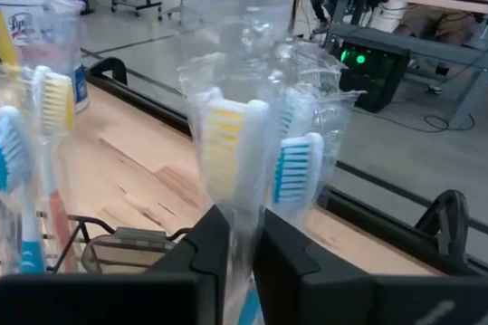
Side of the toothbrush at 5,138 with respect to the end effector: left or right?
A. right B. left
B.
